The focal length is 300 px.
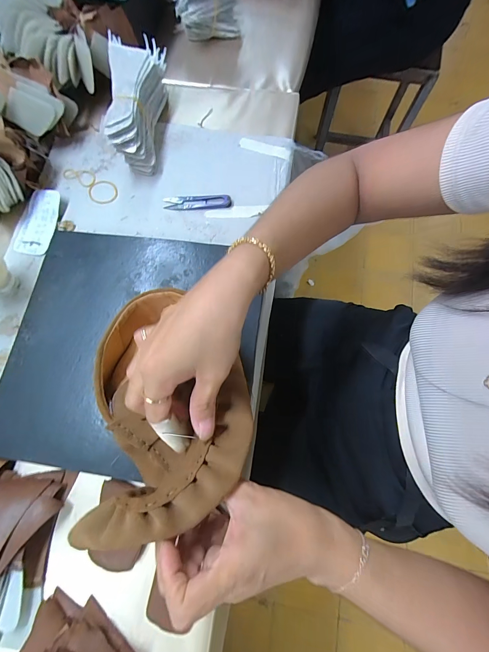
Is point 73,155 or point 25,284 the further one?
point 73,155

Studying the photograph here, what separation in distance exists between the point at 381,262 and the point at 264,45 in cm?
89.9

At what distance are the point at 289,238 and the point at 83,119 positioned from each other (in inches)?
18.97

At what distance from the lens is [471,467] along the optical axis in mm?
212

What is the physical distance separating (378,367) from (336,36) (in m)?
0.842

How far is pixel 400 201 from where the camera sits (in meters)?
0.277

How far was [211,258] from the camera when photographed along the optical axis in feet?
1.340

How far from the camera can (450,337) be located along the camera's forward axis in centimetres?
24.3

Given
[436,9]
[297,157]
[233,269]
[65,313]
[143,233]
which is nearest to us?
[233,269]

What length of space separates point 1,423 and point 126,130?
408mm

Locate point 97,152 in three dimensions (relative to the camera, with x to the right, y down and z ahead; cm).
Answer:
(-24.1, -28.6, 48.6)

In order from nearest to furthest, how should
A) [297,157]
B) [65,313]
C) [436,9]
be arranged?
1. [65,313]
2. [297,157]
3. [436,9]

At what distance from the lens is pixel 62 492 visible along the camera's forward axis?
0.347m

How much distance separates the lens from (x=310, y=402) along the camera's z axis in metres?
0.499

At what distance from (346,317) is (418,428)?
0.223m

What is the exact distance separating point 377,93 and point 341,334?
3.568 ft

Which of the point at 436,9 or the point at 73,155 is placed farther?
the point at 436,9

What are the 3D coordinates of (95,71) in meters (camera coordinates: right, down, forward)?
(-0.240, -0.412, 0.478)

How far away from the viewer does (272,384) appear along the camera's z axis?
1.694 ft

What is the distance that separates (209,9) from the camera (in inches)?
20.32

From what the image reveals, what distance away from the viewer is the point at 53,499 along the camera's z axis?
0.334 metres

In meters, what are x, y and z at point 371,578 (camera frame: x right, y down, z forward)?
(0.099, 0.196, 0.230)
